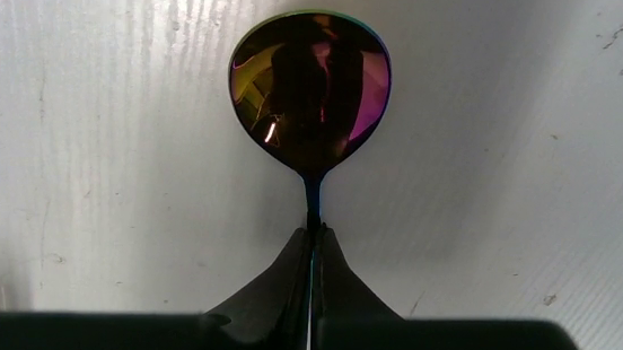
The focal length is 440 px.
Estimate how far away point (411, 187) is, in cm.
14.0
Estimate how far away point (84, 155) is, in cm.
12.9
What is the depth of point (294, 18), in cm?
10.4
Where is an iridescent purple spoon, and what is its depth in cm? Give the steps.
Position in the image: (308, 70)
Edges: (231, 66), (363, 142)
Apparent size = sqrt((363 - 231)^2 + (142 - 66)^2) = 152 px
Real size ≈ 3.9 cm
Depth = focal length * real size / apparent size = 440 * 3.9 / 152 = 11.3 cm
